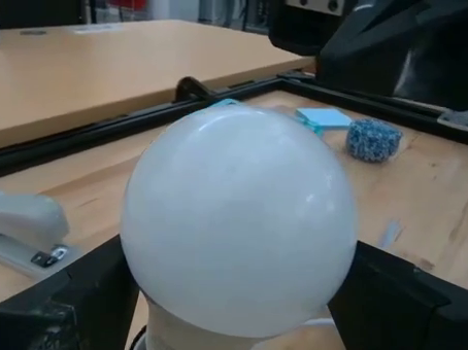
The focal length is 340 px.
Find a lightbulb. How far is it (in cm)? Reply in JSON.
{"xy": [238, 217], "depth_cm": 6.7}
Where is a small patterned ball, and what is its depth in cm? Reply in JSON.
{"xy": [374, 137], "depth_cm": 39.9}
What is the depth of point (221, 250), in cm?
6.8
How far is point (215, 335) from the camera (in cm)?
7.2
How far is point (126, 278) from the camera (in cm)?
8.5
